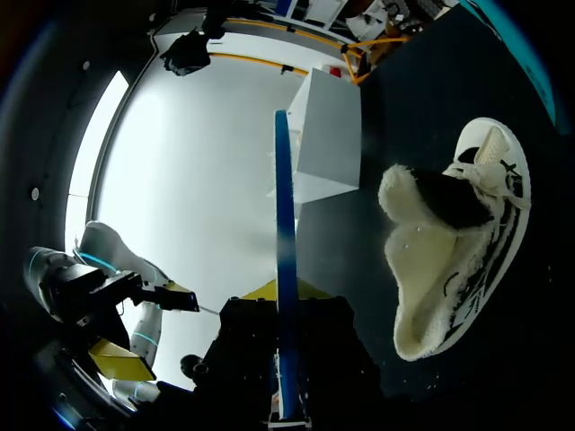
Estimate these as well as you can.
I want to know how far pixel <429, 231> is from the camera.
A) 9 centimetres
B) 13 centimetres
B)

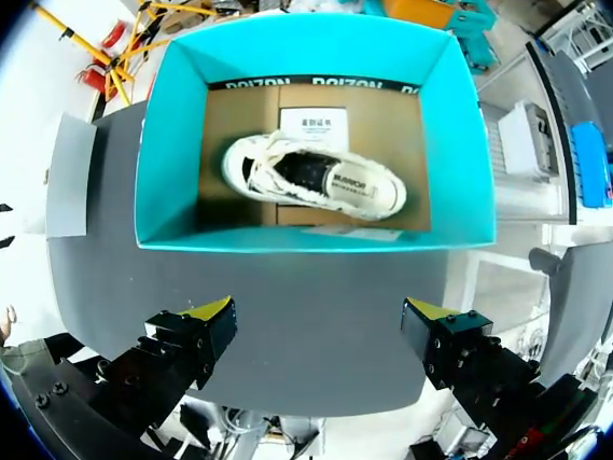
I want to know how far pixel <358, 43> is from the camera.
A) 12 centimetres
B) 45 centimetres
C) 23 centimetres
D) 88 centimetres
C)

